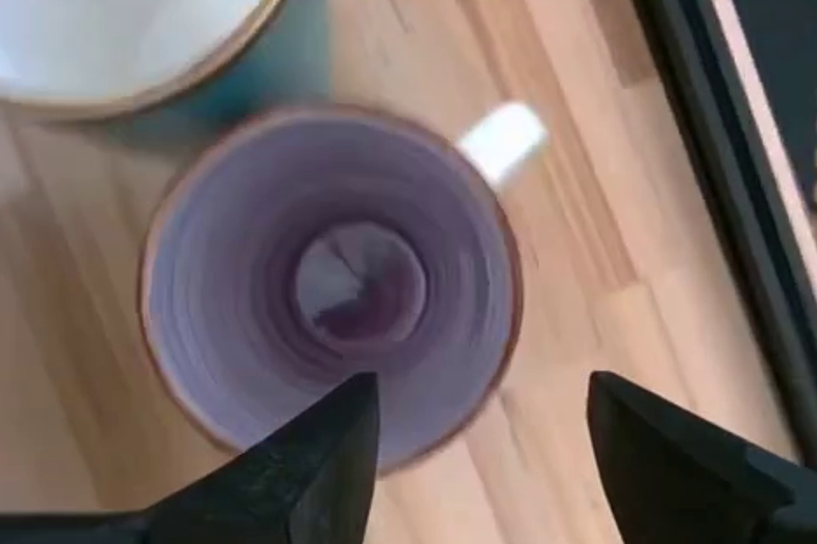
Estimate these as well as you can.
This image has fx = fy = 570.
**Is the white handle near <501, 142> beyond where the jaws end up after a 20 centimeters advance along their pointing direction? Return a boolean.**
False

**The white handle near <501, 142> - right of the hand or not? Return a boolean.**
True

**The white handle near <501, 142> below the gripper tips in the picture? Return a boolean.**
False

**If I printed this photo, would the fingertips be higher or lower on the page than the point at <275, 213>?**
Lower

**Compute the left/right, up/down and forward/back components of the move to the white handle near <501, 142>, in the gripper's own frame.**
Right by 1.6 centimeters, up by 3.3 centimeters, forward by 14.5 centimeters

